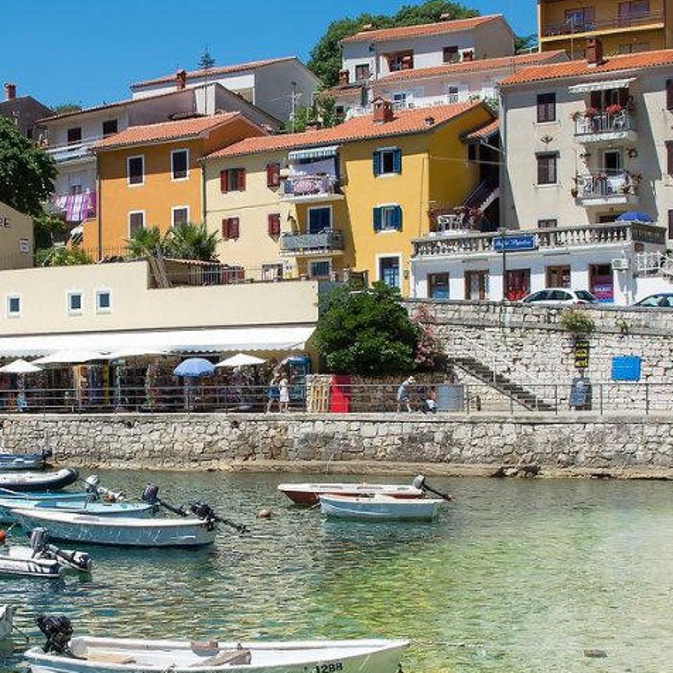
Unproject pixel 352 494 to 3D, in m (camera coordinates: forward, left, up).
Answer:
(31.07, -0.39, -3.90)

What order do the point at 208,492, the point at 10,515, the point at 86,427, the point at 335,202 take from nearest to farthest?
1. the point at 10,515
2. the point at 208,492
3. the point at 86,427
4. the point at 335,202

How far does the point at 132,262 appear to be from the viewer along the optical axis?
169 ft

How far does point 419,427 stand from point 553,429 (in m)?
4.39

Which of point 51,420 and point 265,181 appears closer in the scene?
point 51,420

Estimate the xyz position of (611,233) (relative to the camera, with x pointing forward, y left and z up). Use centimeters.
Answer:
(4786, -1029, 384)

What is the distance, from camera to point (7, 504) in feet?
98.9

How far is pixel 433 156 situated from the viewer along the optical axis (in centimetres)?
5466

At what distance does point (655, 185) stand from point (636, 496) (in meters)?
23.0

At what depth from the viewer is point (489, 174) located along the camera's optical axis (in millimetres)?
58076

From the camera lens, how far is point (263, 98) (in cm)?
7795

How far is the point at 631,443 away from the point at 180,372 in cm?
1614

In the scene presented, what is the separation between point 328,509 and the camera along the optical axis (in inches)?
1192

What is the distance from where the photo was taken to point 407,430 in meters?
41.3

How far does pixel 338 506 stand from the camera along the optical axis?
3011 centimetres

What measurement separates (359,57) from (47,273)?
29981 millimetres

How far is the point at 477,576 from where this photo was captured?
22.5m

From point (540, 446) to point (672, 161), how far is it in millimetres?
18823

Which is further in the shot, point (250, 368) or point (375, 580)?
point (250, 368)

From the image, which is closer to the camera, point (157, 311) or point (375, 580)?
point (375, 580)

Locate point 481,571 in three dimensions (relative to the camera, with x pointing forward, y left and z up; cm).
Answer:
(2290, -262, -428)

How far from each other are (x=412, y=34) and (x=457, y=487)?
39.6m

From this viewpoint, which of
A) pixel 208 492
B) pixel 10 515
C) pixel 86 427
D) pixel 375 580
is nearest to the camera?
pixel 375 580
